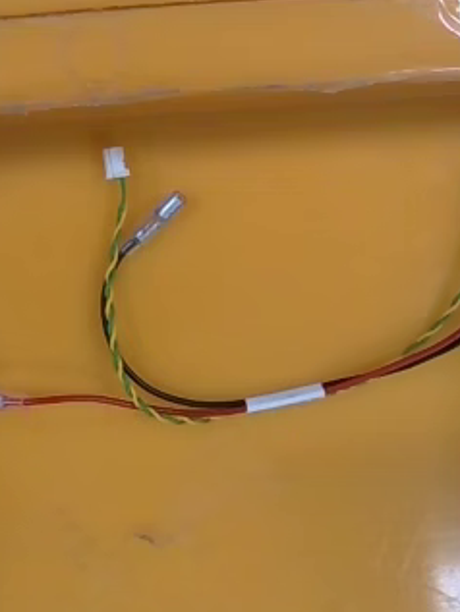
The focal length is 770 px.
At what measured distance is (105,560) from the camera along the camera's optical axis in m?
0.234

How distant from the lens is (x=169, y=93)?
14.1cm

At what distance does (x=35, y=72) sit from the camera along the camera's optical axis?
0.135 metres

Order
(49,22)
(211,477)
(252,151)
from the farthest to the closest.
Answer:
(211,477) → (252,151) → (49,22)

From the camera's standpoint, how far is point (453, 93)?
0.700 ft

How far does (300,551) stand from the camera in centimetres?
24.3

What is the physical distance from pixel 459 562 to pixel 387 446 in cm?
4.9

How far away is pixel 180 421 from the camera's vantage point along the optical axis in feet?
0.738

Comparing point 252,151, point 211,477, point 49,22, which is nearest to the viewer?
point 49,22

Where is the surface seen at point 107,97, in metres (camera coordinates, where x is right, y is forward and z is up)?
(-0.023, 0.139, 0.038)

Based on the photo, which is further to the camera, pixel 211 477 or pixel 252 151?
pixel 211 477

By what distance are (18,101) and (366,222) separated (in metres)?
0.114

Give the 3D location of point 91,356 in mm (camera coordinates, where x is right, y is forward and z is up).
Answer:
(-40, 216, -14)

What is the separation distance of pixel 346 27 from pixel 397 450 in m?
0.139

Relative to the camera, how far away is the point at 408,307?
0.748 ft

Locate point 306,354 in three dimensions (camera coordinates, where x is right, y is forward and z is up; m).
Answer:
(0.022, 0.227, -0.014)

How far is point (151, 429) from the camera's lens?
0.738 feet

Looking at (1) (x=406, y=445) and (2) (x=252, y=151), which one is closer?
(2) (x=252, y=151)

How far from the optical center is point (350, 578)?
248 mm

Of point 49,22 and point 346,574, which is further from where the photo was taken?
point 346,574

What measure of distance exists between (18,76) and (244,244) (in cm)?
9.4

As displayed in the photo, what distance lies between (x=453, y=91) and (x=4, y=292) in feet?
0.436

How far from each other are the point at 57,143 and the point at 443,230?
0.362 feet
